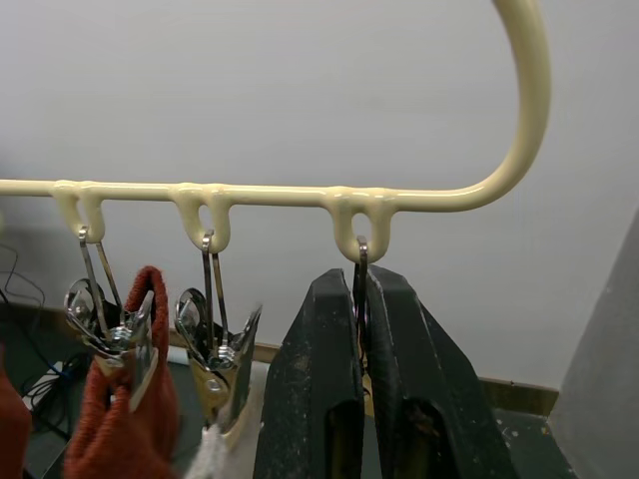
**I need to know which of the spot at pixel <344, 199> and the spot at pixel <50, 193> is farther from the camera.**
The spot at pixel <50, 193> is further away.

**What is the distance between the spot at pixel <187, 213> and the spot at pixel <50, 193>, measured point to point? No need to be exact.**
I get 2 inches.

**From this vantage point, how far off is the spot at pixel <187, 213>? No need to be exact.**
Its depth is about 5 inches.

**Pick the nearer of the spot at pixel <391, 377> and the spot at pixel <387, 282>.**
Closer: the spot at pixel <391, 377>

**Can you tell me whether the spot at pixel <49, 188> or the spot at pixel <352, 336> is closer to the camera?**
I'd say the spot at pixel <352, 336>.

